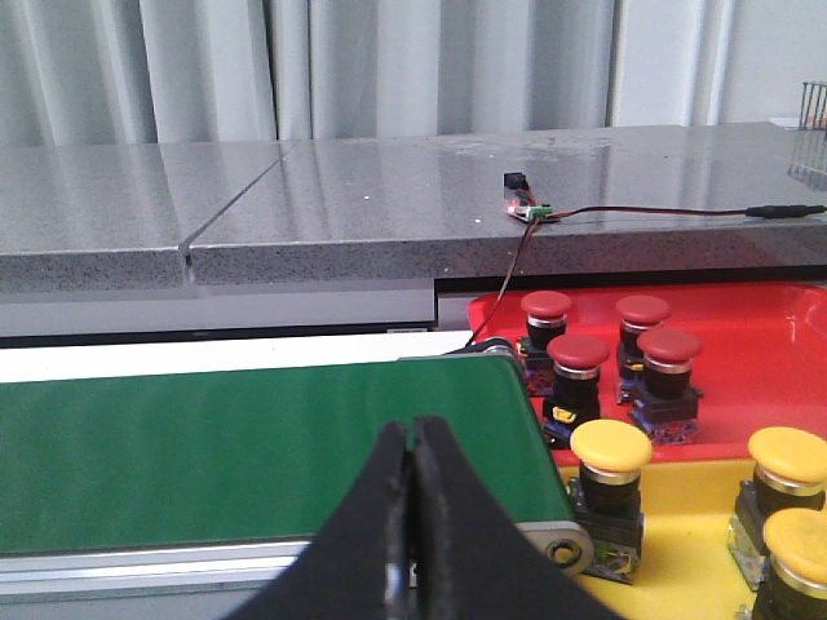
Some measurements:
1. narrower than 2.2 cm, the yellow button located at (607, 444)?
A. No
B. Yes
A. No
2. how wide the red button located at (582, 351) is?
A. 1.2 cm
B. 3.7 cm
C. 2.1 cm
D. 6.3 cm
B. 3.7 cm
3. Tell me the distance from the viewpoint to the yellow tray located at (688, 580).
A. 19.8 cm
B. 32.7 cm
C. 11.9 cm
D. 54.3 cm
B. 32.7 cm
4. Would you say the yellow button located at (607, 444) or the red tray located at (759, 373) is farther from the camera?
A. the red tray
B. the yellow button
A. the red tray
